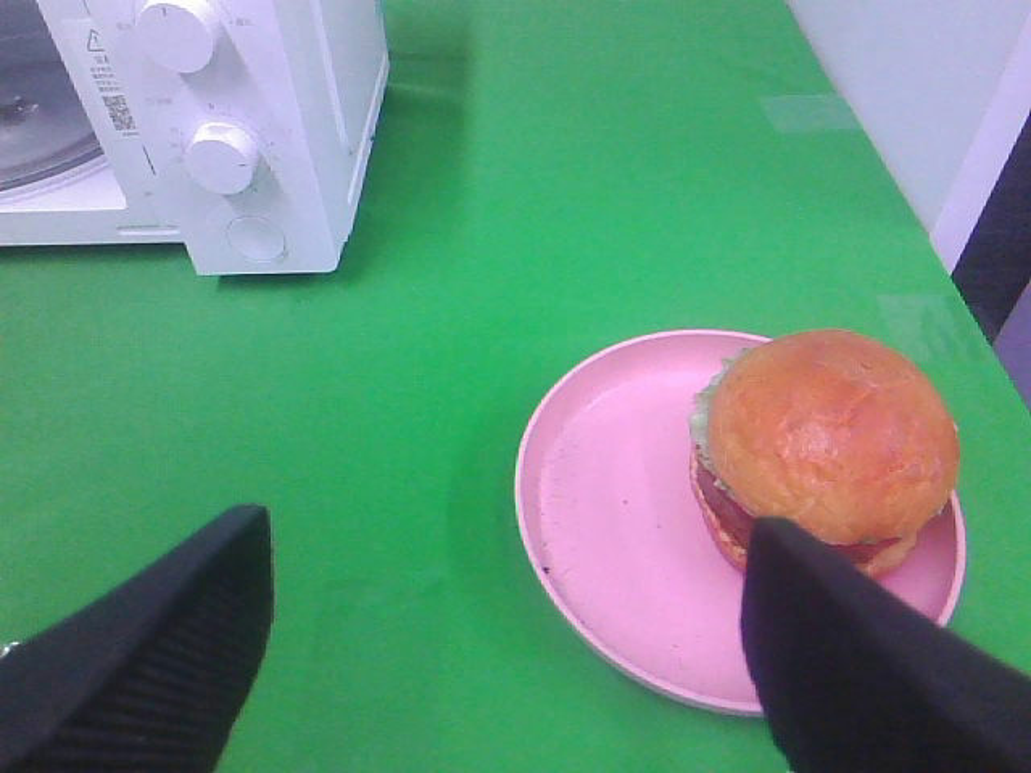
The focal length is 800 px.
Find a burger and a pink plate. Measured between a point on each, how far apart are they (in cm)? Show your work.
Burger: at (830, 440), depth ~ 30.8 cm
Pink plate: at (621, 533), depth ~ 39.0 cm
Difference in the image plane ~ 8.7 cm
Depth difference = 39.0 - 30.8 = 8.2 cm
Straight-line distance = sqrt(difference in the image plane**2 + depth difference**2) = sqrt(8.7**2 + 8.2**2) = 12.0 cm
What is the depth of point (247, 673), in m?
0.109
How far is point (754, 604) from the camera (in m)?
0.118
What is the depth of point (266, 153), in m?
0.453
